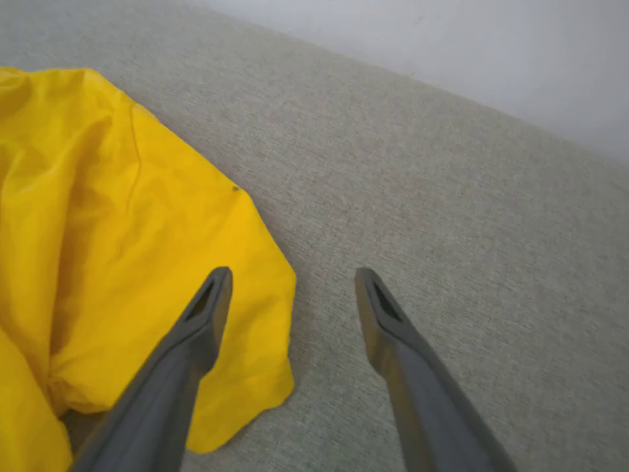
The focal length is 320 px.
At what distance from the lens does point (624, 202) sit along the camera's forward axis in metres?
0.253

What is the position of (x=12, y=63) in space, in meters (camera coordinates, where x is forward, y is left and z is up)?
(0.247, 0.255, 0.146)

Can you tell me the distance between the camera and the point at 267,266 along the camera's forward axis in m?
0.160

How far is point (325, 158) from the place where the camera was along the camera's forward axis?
230 mm

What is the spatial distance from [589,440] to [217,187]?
0.773 ft

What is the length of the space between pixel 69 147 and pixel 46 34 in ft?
0.637

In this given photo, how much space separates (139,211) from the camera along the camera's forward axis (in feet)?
0.571

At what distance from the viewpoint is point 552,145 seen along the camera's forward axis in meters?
0.277

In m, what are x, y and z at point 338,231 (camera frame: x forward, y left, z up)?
(0.200, -0.014, 0.003)

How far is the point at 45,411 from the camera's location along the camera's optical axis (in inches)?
4.57

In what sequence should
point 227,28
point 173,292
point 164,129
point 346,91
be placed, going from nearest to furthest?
point 173,292 → point 164,129 → point 346,91 → point 227,28

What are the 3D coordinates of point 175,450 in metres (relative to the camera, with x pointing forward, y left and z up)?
(0.063, 0.028, -0.043)

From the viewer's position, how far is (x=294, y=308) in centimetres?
17.4

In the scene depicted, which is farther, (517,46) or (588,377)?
(517,46)

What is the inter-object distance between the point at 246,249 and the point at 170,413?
105 millimetres

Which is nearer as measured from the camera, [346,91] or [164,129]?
[164,129]

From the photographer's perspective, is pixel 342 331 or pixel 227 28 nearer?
pixel 342 331

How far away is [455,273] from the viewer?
198 mm

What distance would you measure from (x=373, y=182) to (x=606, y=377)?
17.2 cm

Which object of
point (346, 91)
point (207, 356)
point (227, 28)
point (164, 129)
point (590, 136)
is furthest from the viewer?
point (590, 136)

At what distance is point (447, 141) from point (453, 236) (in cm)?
8.8

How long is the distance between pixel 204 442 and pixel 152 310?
0.065 metres

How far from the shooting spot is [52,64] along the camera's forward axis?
0.249 m
